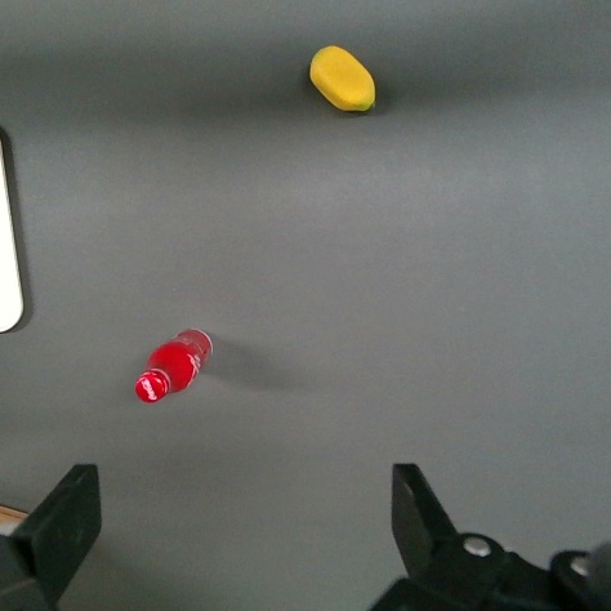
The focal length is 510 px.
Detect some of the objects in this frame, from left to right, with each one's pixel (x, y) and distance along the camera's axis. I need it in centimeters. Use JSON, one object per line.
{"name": "red bottle", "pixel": [172, 366], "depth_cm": 49.2}
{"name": "yellow lemon", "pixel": [335, 72], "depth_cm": 53.9}

